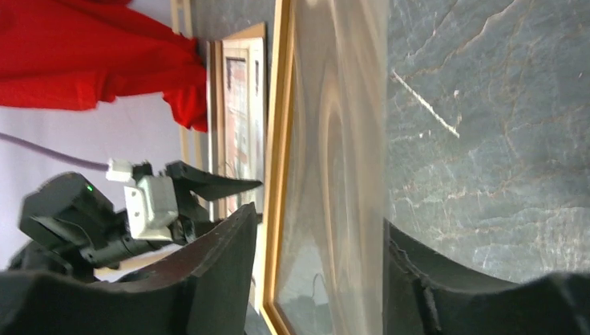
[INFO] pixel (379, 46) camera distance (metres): 0.238
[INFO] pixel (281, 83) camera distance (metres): 0.363
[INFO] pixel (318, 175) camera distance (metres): 0.333
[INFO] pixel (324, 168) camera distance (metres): 0.321
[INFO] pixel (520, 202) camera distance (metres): 0.161
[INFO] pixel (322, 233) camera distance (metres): 0.338
